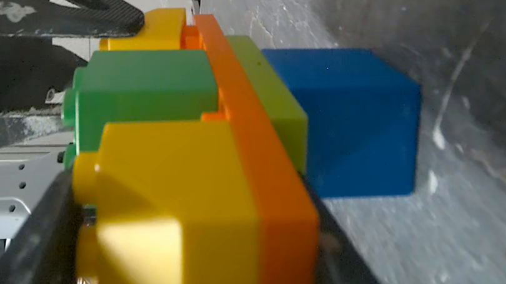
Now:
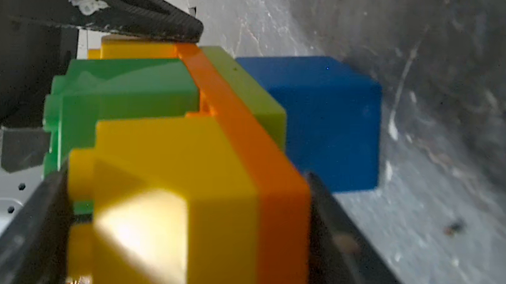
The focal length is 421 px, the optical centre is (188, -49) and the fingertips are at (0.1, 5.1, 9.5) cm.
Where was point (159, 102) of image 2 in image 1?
[175, 101]
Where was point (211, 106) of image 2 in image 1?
[227, 108]
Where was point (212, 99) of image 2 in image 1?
[229, 99]
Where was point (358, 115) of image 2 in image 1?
[396, 118]
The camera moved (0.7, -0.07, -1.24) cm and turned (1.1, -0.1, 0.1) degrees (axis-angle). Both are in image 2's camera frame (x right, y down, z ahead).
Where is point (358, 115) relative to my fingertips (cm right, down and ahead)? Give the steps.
Match in image 1: (396, 118)
Lens distortion: small
Corrected for the turn = (396, 118) rotated by (-1.1, 0.1, -0.1) degrees = (399, 127)
Shift in x = 399 - 358 = 41 px
Pixels from centre = 399 - 188 = 211 px
Depth = (focal length * move right - pixels from centre * move ahead) / shift = (421 * 0.7 - 211 * (-1.24)) / 41 = (294.7 - (-261.64)) / 41 = 556.34 / 41 = 13.6 cm
Right of the camera ~ 5.5 cm
Down from the camera ~ 5.0 cm
Offset = (right, down, depth) - fingertips = (5.5, 5.0, 13.6) - (0.1, 5.1, 9.5) = (5.4, -0.1, 4.1) cm
Would the fingertips close on that exact spot? no
